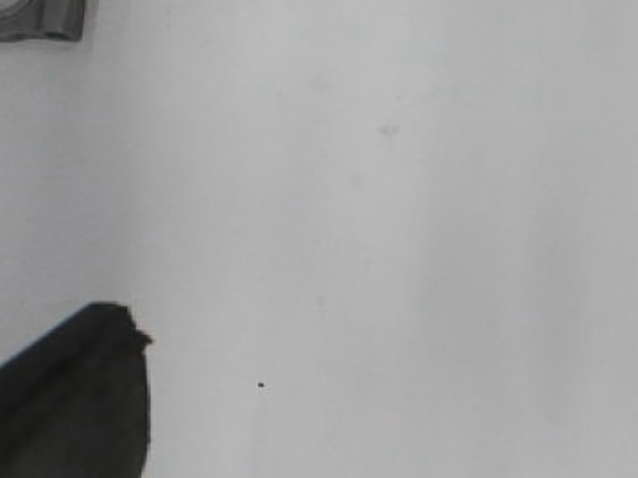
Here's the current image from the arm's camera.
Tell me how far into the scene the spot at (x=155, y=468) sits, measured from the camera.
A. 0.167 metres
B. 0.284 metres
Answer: B
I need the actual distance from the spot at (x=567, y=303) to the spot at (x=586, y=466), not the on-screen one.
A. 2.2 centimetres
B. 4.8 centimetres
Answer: B
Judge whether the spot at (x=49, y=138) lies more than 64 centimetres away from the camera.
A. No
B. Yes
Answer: A
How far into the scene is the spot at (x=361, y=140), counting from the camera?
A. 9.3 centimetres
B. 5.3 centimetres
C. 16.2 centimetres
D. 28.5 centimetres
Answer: D
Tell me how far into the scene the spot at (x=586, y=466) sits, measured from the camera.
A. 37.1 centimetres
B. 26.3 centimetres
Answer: B
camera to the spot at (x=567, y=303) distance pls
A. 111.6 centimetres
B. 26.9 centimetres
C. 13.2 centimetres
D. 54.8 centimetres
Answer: B
